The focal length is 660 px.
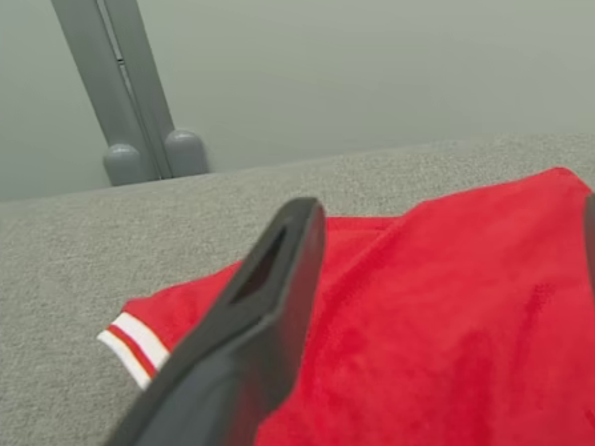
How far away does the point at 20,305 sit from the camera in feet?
1.15

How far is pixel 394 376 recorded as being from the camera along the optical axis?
207 millimetres

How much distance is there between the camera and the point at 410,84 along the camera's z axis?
0.64m

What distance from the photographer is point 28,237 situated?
0.39 m

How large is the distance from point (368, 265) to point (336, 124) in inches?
17.37

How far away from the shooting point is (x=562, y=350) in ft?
0.66

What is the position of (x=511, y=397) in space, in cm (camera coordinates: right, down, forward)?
(6.4, 5.2, 19.4)

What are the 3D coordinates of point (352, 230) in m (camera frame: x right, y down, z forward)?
(0.023, 0.003, 0.276)

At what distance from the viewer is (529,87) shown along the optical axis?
25.53 inches

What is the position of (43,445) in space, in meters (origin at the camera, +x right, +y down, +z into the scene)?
(-0.095, 0.085, 0.284)

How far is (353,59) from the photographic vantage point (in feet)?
2.04

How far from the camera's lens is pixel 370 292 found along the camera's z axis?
23.8cm

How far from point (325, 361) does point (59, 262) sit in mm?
198

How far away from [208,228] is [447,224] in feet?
0.54

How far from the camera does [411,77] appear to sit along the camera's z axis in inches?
25.05
